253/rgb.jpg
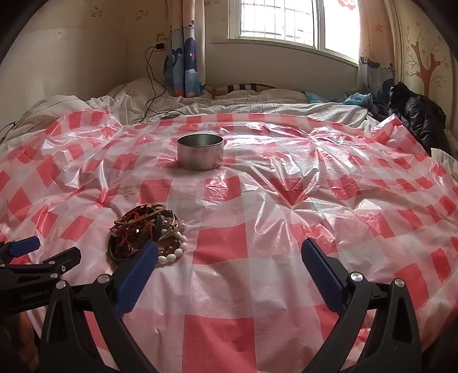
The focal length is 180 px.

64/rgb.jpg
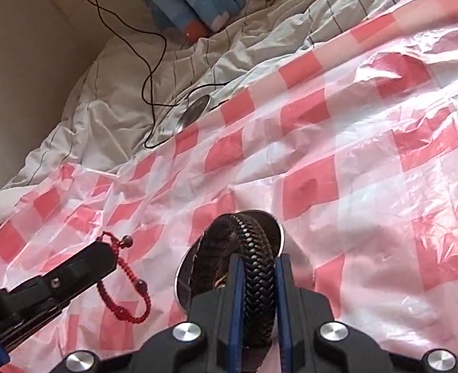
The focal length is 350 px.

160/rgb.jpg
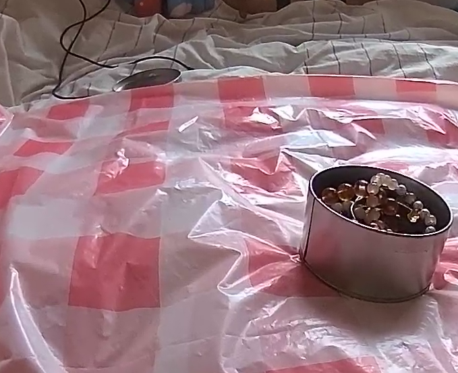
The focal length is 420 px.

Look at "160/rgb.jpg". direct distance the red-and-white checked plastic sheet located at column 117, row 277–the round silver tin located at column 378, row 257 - 157 mm
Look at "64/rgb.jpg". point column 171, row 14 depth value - 781 mm
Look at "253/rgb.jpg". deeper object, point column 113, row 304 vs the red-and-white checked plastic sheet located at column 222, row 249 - the red-and-white checked plastic sheet located at column 222, row 249
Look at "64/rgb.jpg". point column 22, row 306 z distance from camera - 142 mm
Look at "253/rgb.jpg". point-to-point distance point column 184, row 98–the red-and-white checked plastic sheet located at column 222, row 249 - 918 mm
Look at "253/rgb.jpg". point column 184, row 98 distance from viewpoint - 847 mm
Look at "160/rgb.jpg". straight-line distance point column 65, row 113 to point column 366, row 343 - 462 mm
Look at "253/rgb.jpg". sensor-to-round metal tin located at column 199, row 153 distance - 319 mm
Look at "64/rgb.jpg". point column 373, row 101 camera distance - 315 mm
